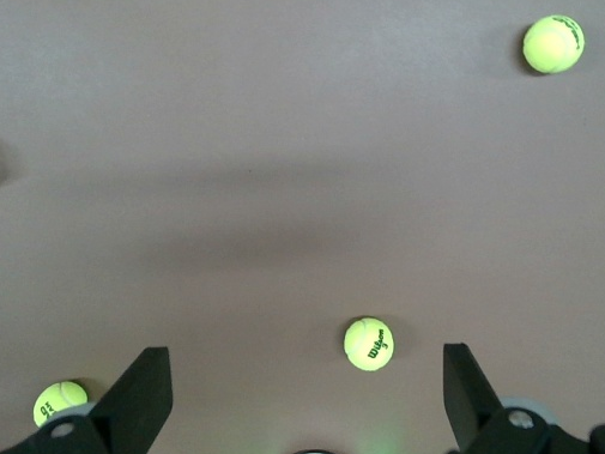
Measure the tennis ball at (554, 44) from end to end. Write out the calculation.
Physical size ≈ 6.4 cm
Edges: (554, 16), (554, 72)
Size in the image = 72 − 16 = 56 px
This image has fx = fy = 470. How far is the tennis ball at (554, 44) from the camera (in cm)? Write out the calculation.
Distance = focal length × physical size ÷ size in the image = 470 × 6.4 ÷ 56 = 53.7 cm
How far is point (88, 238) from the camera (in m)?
0.658
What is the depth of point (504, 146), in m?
0.614
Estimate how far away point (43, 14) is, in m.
0.598
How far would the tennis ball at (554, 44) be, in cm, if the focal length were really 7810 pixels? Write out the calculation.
Distance = focal length × physical size ÷ size in the image = 7810 × 6.4 ÷ 56 = 892.6 cm
